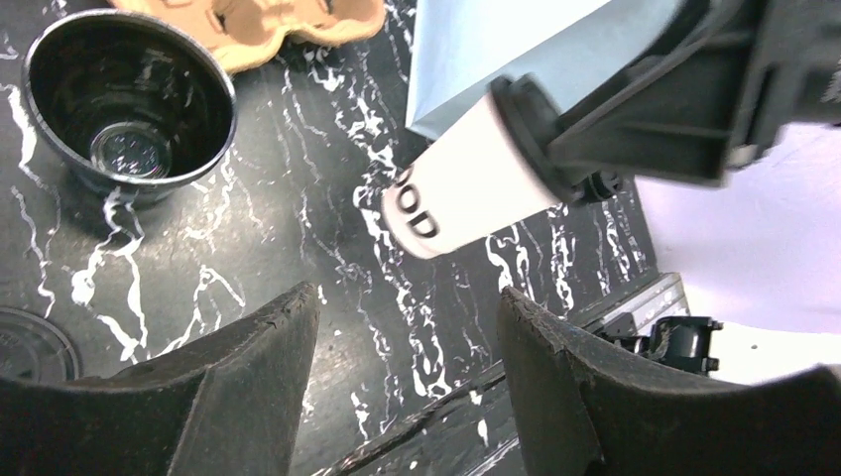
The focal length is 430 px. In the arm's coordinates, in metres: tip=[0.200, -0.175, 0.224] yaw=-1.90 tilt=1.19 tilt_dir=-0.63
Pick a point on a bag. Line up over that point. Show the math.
Bag: pixel (564, 40)
Where the gripper would land: (237, 315)
Gap right in the picture ≈ 0.155 m
Gap up in the picture ≈ 0.188 m
Picture right, in the arm's axes = (cos(yaw), sin(yaw)) = (cos(-1.90), sin(-1.90)) = (-0.323, -0.946)
Picture up, in the arm's axes = (-sin(yaw), cos(yaw)) = (0.946, -0.323)
Move = gap right × picture right + gap up × picture up = 0.155 × (-0.323, -0.946) + 0.188 × (0.946, -0.323) = (0.128, -0.207) m
Target = tip + move = (0.200, -0.175) + (0.128, -0.207) = (0.328, -0.382) m
Distance to move = √(0.128² + (-0.207)²) = 0.243 m
Lined up already (within 0.02 m)? 0.243 ≥ 0.02, so no
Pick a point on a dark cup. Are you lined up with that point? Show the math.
Dark cup: pixel (132, 103)
Where the gripper would land: (237, 315)
Gap right in the picture ≈ -0.085 m
Gap up in the picture ≈ 0.128 m
Picture right, in the arm's axes = (cos(yaw), sin(yaw)) = (cos(-1.90), sin(-1.90)) = (-0.323, -0.946)
Picture up, in the arm's axes = (-sin(yaw), cos(yaw)) = (0.946, -0.323)
Move = gap right × picture right + gap up × picture up = -0.085 × (-0.323, -0.946) + 0.128 × (0.946, -0.323) = (0.149, 0.039) m
Target = tip + move = (0.200, -0.175) + (0.149, 0.039) = (0.349, -0.136) m
Distance to move = √(0.149² + 0.039²) = 0.154 m
Lined up (within 0.02 m)? 0.154 ≥ 0.02, so no
